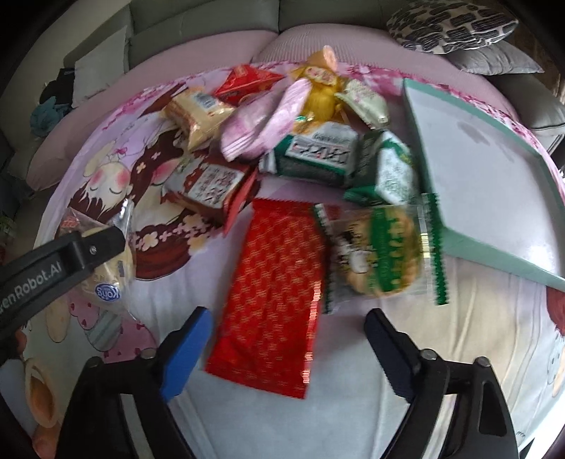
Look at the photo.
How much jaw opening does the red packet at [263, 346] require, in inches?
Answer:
2 in
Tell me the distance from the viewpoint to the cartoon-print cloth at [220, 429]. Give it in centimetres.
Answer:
9 cm
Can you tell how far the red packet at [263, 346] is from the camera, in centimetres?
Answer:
11 cm
